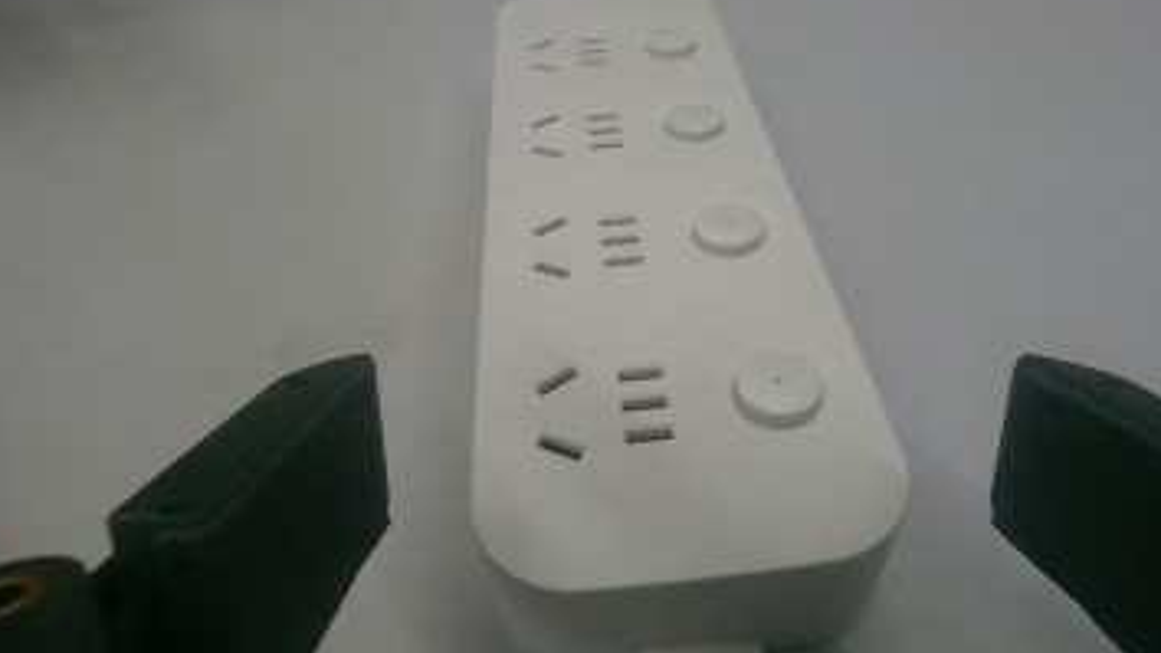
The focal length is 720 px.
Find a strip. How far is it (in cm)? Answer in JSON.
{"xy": [670, 326], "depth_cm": 12.9}
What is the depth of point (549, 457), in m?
0.112
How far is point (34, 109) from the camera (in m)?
0.253
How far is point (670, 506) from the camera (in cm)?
10.5
